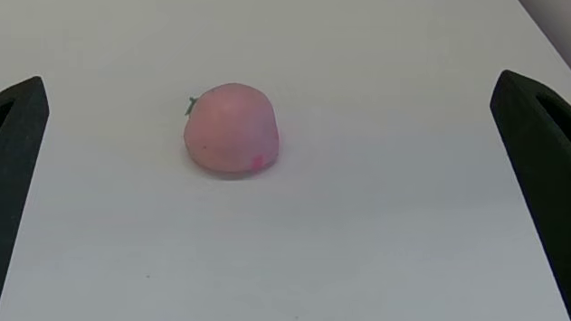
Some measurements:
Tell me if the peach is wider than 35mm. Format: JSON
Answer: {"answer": true}
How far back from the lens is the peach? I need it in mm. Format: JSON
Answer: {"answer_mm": 340}
